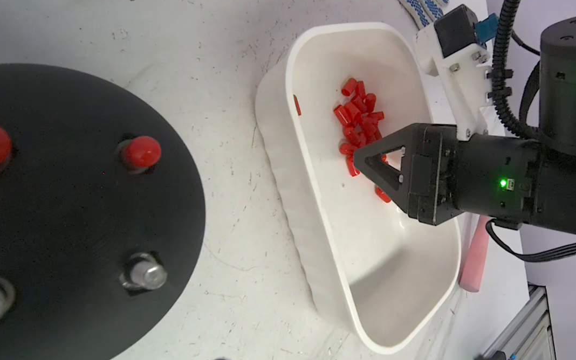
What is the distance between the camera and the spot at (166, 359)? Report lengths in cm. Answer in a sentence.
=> Measured from the camera, the spot at (166, 359) is 25.6 centimetres away.
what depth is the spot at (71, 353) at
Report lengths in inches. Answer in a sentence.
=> Looking through the camera, the spot at (71, 353) is about 5.5 inches away.
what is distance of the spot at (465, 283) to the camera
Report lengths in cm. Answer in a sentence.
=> In this image, the depth of the spot at (465, 283) is roughly 44.7 centimetres.
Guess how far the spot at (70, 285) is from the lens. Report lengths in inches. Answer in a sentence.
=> The estimated depth of the spot at (70, 285) from the camera is 5.1 inches.
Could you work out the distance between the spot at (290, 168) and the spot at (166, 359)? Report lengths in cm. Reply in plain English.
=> Straight-line distance, the spot at (290, 168) to the spot at (166, 359): 14.1 centimetres.
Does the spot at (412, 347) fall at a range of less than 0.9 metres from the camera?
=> yes
